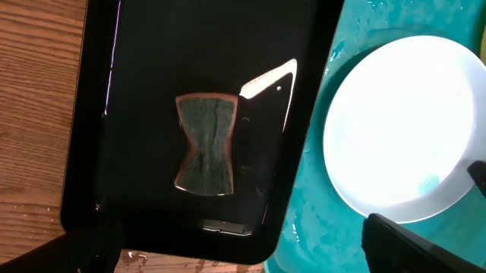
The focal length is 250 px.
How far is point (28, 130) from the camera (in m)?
0.222
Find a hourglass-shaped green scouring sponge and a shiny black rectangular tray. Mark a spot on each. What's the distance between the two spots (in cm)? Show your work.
Hourglass-shaped green scouring sponge: at (206, 144), depth ~ 21.7 cm
Shiny black rectangular tray: at (137, 76), depth ~ 22.1 cm
Difference across the image ~ 8.8 cm
Depth difference = 22.1 - 21.7 = 0.4 cm
Total distance = sqrt(difference across the image**2 + depth difference**2) = sqrt(8.8**2 + 0.4**2) = 8.8 cm
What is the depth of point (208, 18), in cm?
21.8
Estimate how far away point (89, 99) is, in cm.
19.9
